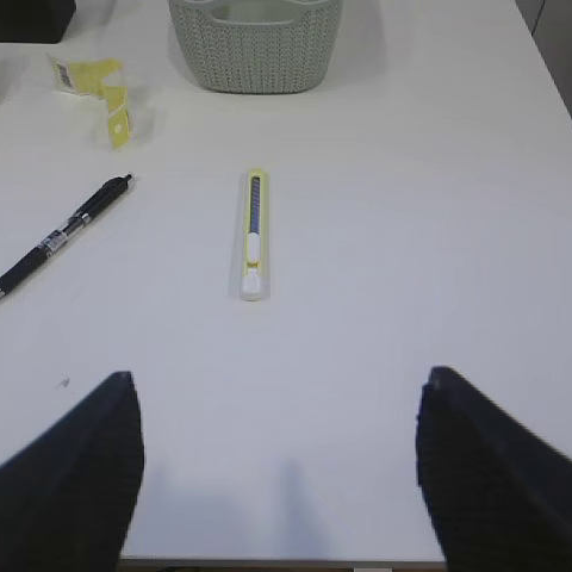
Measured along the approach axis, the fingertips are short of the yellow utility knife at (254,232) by 11.6 inches.
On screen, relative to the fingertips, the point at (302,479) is lower.
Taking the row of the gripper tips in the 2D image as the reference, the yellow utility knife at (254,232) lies above it.
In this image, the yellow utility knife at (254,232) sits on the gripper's left.
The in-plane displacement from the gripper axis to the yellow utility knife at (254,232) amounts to 0.4 inches to the left and 3.2 inches down.
